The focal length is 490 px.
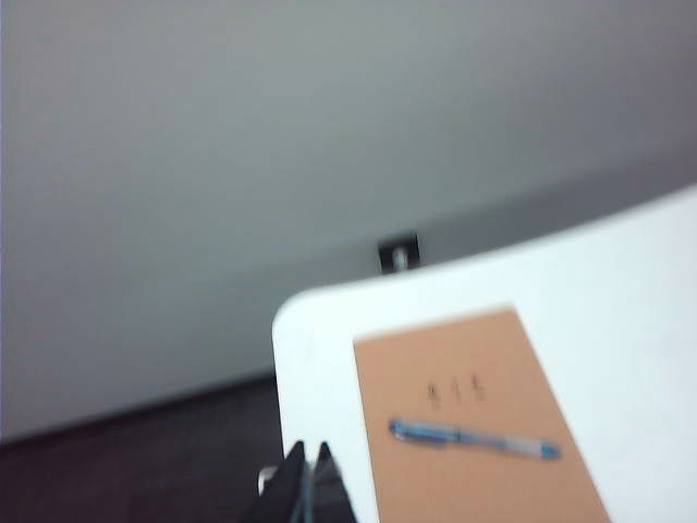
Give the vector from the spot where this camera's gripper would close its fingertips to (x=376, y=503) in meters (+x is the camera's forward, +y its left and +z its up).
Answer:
(0.335, -0.025, -0.171)

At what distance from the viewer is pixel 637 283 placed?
0.537 metres

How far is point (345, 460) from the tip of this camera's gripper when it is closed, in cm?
39.5

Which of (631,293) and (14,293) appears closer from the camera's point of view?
(631,293)

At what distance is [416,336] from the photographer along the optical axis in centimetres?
54.0

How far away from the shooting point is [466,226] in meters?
1.056

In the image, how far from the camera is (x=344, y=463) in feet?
1.507

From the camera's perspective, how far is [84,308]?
1.023 m

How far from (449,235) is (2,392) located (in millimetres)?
1111

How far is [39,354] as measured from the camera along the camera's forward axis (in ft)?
3.603

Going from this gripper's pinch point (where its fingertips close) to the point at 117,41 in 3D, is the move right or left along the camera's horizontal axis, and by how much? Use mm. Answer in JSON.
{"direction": "left", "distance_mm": 317}

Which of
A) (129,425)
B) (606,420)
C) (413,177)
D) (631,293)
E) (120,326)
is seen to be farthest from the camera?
(129,425)

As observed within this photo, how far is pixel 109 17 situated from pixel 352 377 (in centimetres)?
56.0

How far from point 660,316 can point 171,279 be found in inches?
33.47

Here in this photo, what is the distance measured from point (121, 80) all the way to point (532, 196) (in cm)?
77.9

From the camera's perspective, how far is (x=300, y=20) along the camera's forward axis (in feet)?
2.299

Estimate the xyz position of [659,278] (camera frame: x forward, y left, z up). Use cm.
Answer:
(53.7, -32.6, -1.7)

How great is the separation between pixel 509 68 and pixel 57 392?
123.3cm

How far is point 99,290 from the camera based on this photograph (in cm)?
99.2

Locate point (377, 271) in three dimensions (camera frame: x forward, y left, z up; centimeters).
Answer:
(111.0, -4.4, -2.0)

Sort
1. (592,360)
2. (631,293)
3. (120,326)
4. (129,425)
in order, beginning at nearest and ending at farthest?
(592,360), (631,293), (120,326), (129,425)

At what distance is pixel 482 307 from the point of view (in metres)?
0.552

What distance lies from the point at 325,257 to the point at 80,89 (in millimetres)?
524

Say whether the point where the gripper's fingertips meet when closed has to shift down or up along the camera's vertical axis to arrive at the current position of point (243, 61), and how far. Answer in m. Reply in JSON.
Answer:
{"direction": "up", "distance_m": 0.332}

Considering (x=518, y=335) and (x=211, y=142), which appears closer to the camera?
(x=518, y=335)

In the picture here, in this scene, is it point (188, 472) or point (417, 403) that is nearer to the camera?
point (417, 403)

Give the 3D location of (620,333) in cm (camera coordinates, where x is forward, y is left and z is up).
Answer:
(50.1, -26.4, -7.2)
